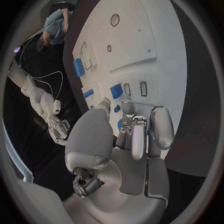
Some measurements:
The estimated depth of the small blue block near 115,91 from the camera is 12.6 cm.
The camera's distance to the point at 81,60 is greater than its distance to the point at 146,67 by 10.6 cm.
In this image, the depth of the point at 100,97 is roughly 21.4 cm.
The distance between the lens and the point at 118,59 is 11.0 cm.
